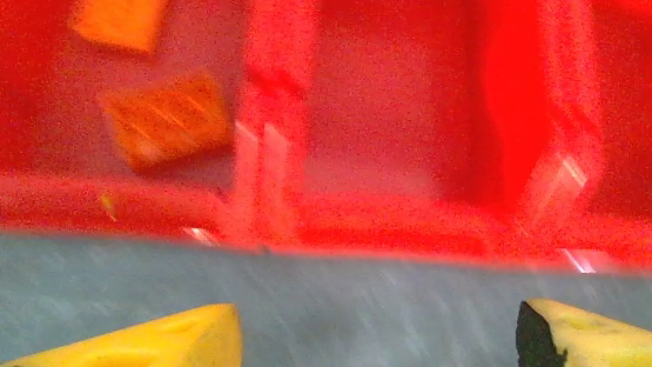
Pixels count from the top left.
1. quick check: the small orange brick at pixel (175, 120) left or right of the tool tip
left
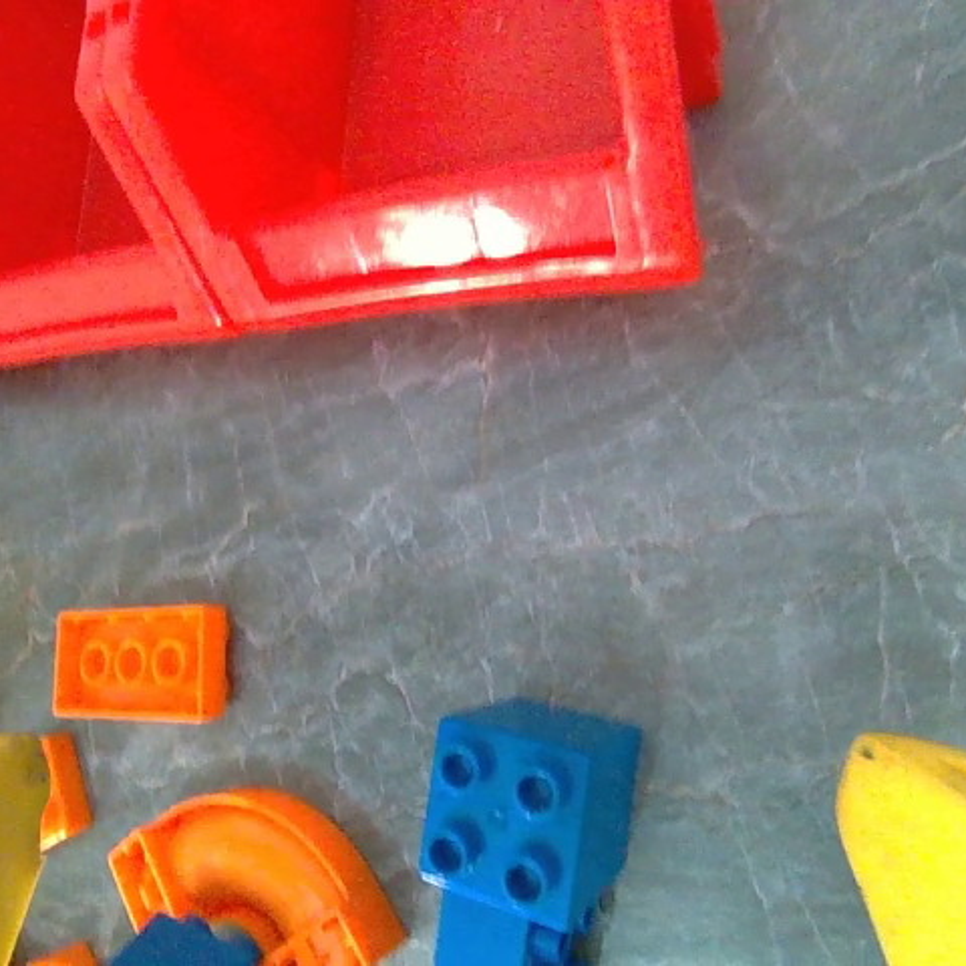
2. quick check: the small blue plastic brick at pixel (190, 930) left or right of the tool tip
left
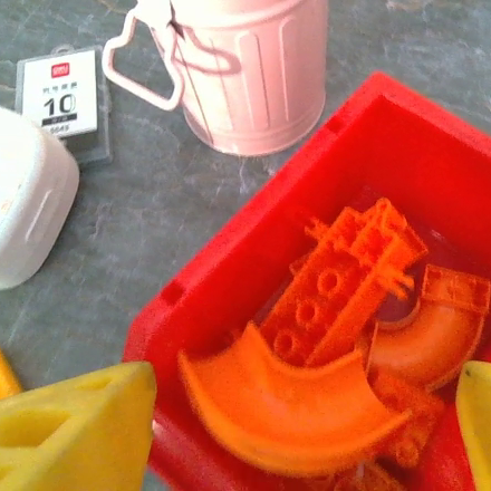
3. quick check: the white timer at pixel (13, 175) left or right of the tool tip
left
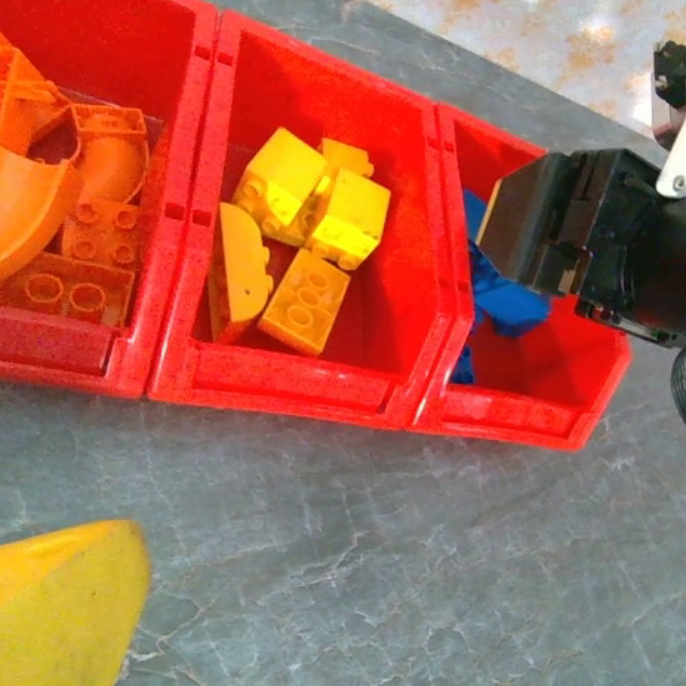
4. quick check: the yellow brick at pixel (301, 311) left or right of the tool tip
left
